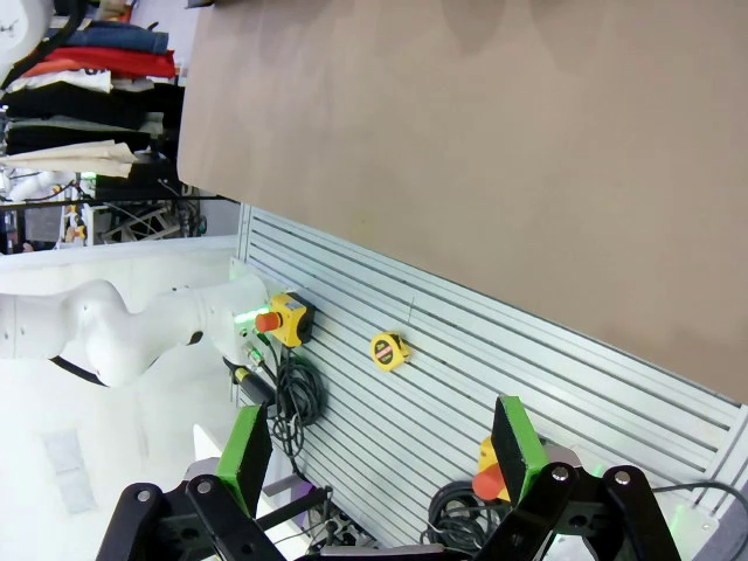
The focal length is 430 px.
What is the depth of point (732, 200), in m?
0.230
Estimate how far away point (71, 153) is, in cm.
130.0
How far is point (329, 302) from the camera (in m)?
0.768
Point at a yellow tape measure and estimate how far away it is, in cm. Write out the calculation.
Location: (386, 348)
Opposite edges: (378, 334), (399, 366)
Apparent size = sqrt((399 - 378)^2 + (366 - 334)^2) = 38 px
Real size ≈ 6.0 cm
Depth = focal length * real size / apparent size = 430 * 6.0 / 38 = 67.9 cm
